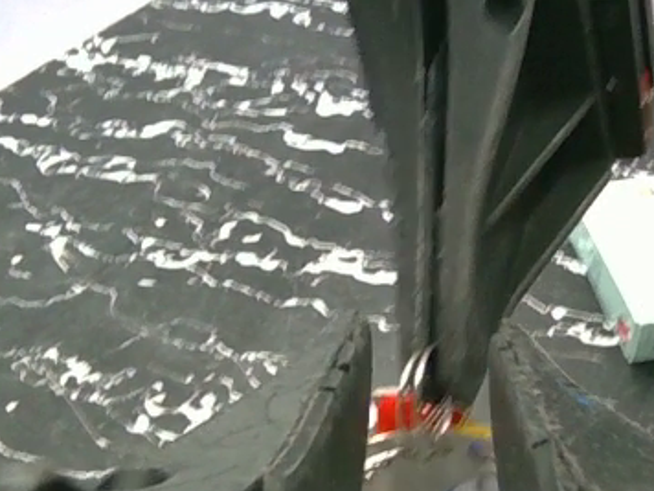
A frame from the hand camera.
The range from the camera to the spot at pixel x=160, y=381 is 43.7 cm.
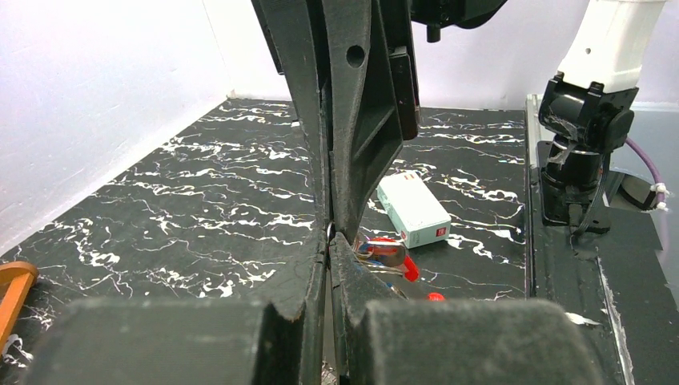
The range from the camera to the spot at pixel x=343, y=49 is 14.9 cm.
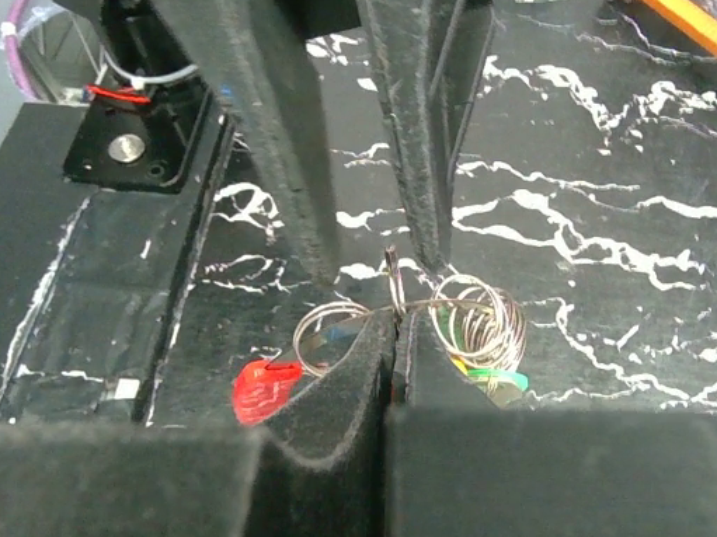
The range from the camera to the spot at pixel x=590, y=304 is 32.2 cm.
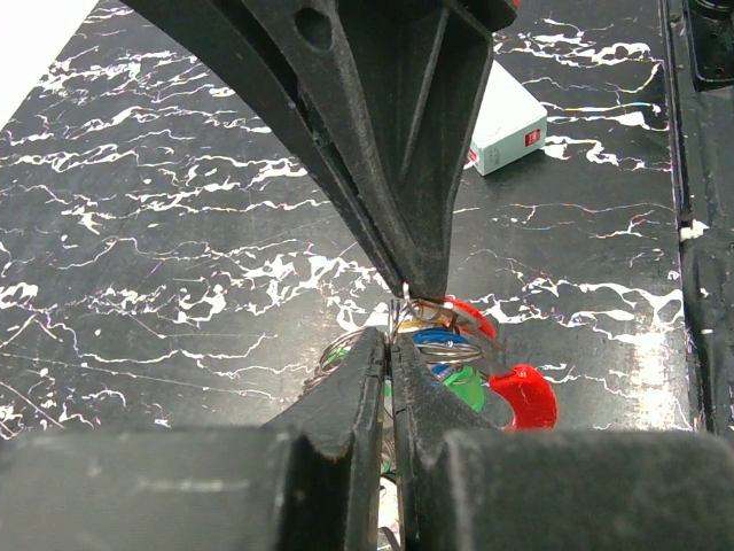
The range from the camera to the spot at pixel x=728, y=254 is 29.2 cm.
